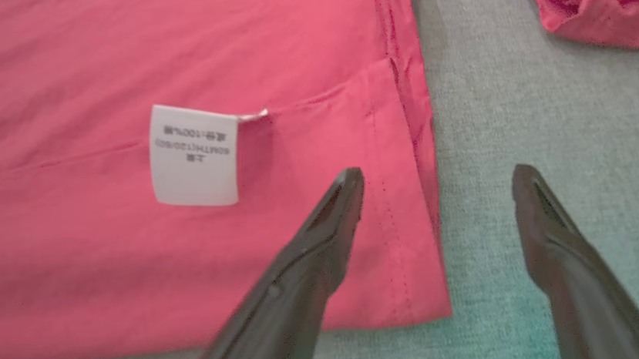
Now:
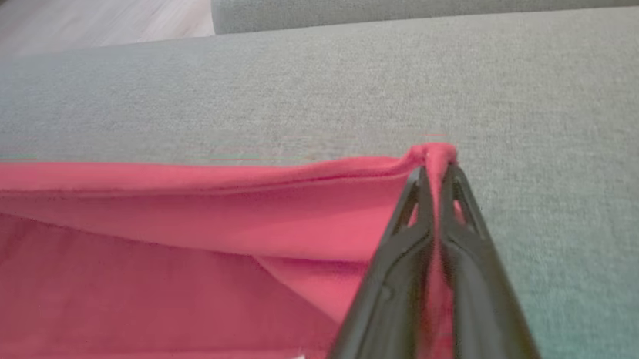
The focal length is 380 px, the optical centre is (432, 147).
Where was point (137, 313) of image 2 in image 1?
[129, 31]
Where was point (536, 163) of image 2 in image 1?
out of view
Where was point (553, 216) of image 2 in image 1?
out of view
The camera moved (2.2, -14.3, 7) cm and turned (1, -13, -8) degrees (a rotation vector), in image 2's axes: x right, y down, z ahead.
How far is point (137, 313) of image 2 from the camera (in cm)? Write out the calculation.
Same point in image 1: (129, 31)
Lens distortion: too large to triangulate
Depth by eye ≈ 15.3 cm
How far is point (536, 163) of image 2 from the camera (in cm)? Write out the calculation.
Same point in image 1: out of view, so can't triangulate
Depth by eye ≈ 17.7 cm
